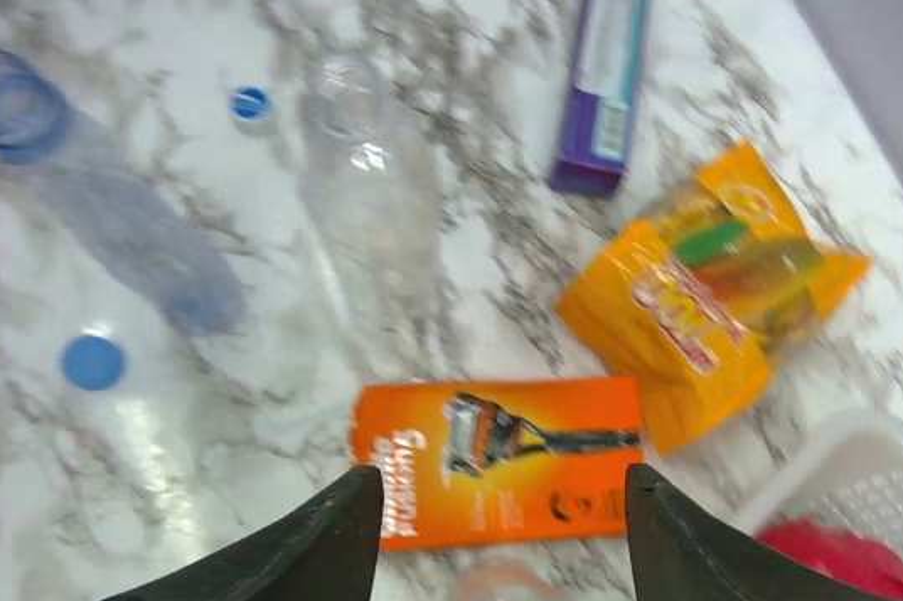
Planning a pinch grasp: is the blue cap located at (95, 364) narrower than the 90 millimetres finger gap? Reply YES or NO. YES.
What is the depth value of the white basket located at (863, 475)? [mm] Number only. 388
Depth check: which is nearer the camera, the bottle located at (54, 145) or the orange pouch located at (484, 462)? bottle
